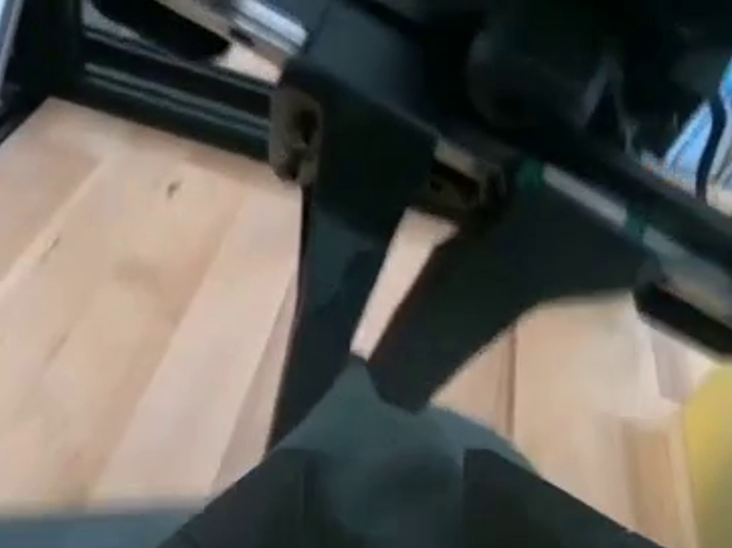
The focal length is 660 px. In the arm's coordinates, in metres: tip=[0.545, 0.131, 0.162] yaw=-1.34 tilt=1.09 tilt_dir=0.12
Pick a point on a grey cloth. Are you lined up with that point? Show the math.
Grey cloth: pixel (375, 492)
Spot straight below the gripper: (377, 502)
Error right in the picture ≈ -0.001 m
Error up in the picture ≈ 0.002 m
Picture right, in the arm's axes = (cos(yaw), sin(yaw)) = (cos(-1.34), sin(-1.34)) = (0.229, -0.973)
Picture up, in the arm's axes = (-sin(yaw), cos(yaw)) = (0.973, 0.229)
Move = error right × picture right + error up × picture up = -0.001 × (0.229, -0.973) + 0.002 × (0.973, 0.229) = (0.002, 0.001) m
Goal = tip + move = (0.545, 0.131) + (0.002, 0.001) = (0.547, 0.132) m
Distance to move = √(0.002² + 0.001²) = 0.002 m
Lined up (within 0.02 m)? 0.002 < 0.02, so yes
